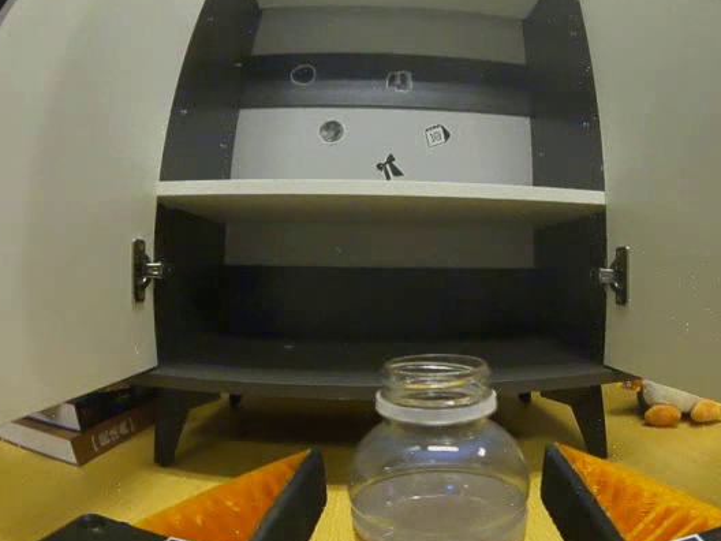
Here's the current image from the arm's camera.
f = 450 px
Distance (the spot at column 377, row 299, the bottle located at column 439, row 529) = 51 cm
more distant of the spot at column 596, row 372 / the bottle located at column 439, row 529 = the spot at column 596, row 372
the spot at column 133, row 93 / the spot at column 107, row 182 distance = 9 cm
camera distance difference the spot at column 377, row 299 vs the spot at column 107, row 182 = 33 cm
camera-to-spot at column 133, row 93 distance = 31 cm
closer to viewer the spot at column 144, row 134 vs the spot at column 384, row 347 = the spot at column 144, row 134
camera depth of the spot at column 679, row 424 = 43 cm
